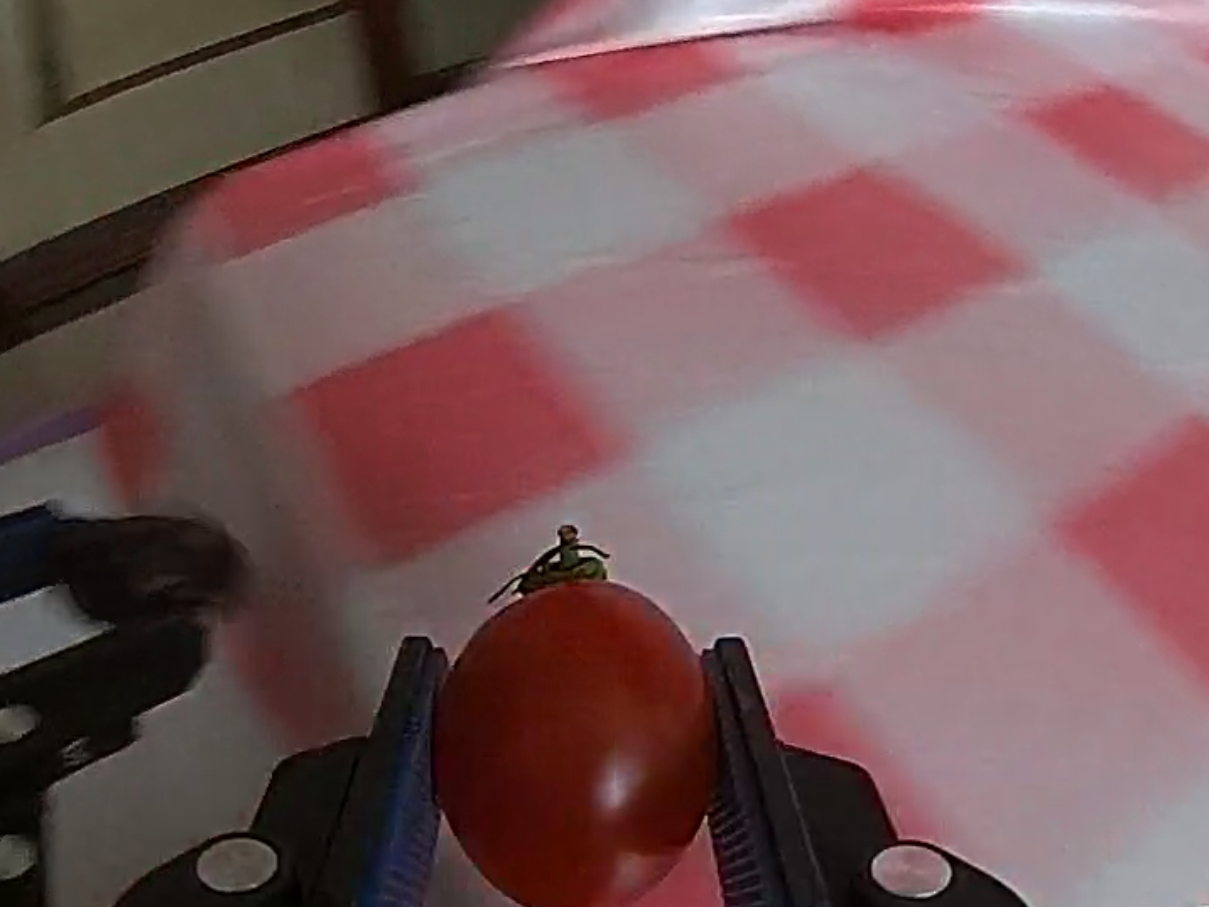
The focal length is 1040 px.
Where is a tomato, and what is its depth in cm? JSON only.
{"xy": [576, 710], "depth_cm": 10.1}
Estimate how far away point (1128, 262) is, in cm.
23.5
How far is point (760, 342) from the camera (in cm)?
22.3
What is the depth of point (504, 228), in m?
0.26
